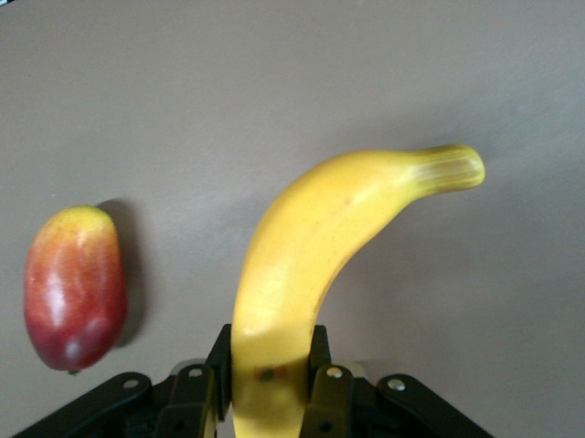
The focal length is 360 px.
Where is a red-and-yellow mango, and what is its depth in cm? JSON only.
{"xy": [74, 288], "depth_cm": 23.2}
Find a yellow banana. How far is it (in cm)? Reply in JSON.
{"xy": [311, 246], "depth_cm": 12.2}
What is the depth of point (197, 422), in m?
0.086
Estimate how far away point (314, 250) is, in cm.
12.2
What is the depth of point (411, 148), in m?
0.245
